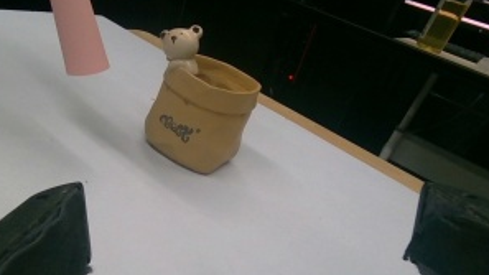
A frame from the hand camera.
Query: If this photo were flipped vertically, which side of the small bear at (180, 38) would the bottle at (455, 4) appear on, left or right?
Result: right
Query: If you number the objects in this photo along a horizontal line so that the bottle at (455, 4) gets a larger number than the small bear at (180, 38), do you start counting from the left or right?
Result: left
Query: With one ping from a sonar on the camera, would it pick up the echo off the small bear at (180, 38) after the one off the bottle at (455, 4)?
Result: no
